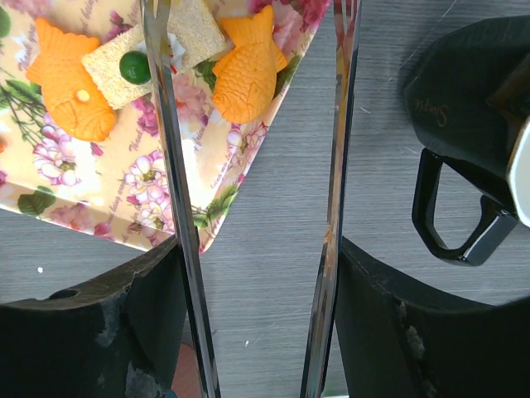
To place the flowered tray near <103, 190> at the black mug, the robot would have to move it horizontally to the right in the image.
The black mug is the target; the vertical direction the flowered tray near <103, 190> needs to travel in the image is up.
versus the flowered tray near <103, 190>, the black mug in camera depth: closer
